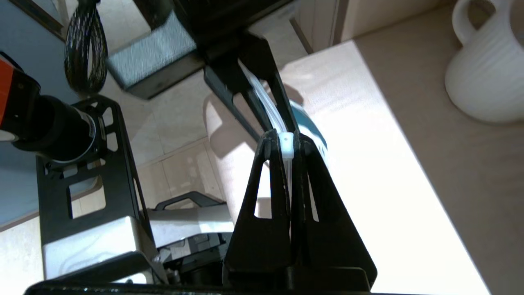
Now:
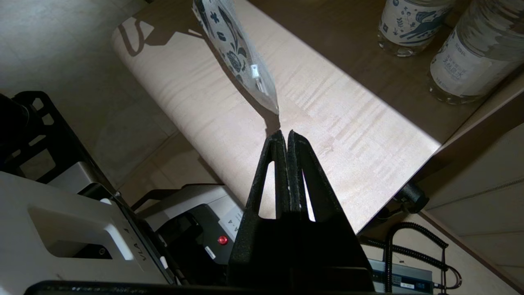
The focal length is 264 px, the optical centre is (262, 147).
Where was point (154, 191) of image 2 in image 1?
[193, 193]
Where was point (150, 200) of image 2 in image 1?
[188, 200]
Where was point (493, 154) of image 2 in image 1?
out of view
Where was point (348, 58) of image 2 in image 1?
out of view
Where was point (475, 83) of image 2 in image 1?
out of view
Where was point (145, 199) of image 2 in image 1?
[182, 198]
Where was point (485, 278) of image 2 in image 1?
out of view
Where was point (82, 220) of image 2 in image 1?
out of view
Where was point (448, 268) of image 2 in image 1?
out of view
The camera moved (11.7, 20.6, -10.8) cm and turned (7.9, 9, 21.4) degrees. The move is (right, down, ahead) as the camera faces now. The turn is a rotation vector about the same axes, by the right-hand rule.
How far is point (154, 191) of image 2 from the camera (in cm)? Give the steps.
Match in image 1: (193, 193)
Lens distortion: small
Corrected for the turn = (193, 193) rotated by (-7.9, -9, -21.4) degrees = (175, 267)
Parallax in y = 267 − 191 = 76 px
Pixels from centre = 267 − 147 = 120 px
Depth = (focal length × move down − pixels from centre × move ahead) / parallax = (264 × 20.6 − 120 × (-10.8)) / 76 = (5438.4 − (-1296)) / 76 = 6734.4 / 76 = 88.6 cm
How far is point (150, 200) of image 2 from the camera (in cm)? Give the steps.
Match in image 1: (188, 200)
Lens distortion: small
Corrected for the turn = (188, 200) rotated by (-7.9, -9, -21.4) degrees = (172, 277)
Parallax in y = 277 − 200 = 77 px
Pixels from centre = 277 − 147 = 130 px
Depth = (focal length × move down − pixels from centre × move ahead) / parallax = (264 × 20.6 − 130 × (-10.8)) / 77 = (5438.4 − (-1404)) / 77 = 6842.4 / 77 = 88.9 cm
